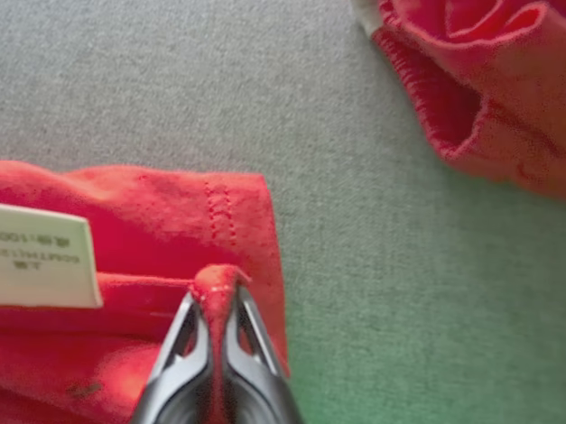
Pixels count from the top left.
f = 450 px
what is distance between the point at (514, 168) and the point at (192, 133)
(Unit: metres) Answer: around 0.090 metres
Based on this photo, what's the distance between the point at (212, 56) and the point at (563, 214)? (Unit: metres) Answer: around 0.116 metres
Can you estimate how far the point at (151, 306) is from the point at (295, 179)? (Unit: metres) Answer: around 0.056 metres
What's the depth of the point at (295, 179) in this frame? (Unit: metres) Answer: around 0.133 metres
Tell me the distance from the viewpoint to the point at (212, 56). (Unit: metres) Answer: around 0.156 metres
